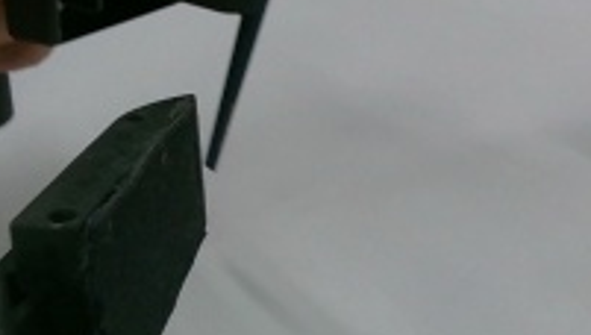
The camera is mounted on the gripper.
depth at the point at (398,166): 0.307m.
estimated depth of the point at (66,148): 0.383m.
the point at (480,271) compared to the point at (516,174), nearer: The point at (480,271).
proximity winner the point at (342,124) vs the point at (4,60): The point at (4,60).
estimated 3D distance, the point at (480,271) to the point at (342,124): 0.128m.
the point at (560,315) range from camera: 0.219m.
